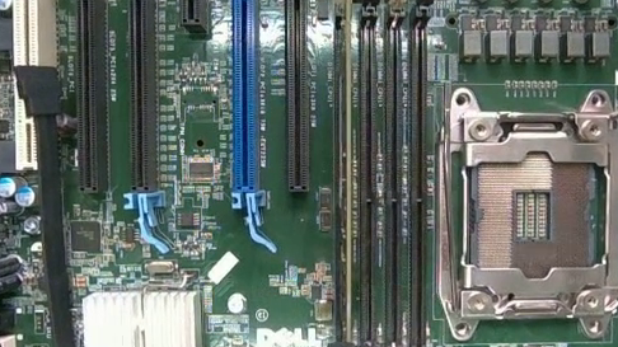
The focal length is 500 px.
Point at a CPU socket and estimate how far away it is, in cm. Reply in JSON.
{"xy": [528, 182], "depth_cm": 20.4}
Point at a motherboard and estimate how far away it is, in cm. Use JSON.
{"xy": [341, 90], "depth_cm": 20.2}
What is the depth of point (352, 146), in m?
0.20
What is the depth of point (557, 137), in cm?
20.1
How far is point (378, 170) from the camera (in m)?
0.20
